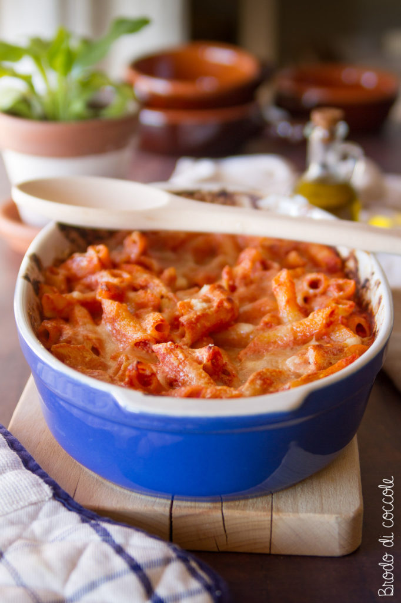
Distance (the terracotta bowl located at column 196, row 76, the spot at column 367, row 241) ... 22.6 in.
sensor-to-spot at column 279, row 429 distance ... 17.5 in.
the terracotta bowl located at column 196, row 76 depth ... 42.1 in.
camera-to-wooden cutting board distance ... 18.7 in.
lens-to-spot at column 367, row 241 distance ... 21.6 in.
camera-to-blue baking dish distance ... 17.0 in.
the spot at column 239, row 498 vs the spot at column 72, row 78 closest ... The spot at column 239, row 498.
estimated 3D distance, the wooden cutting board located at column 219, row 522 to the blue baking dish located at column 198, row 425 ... 2.8 in.
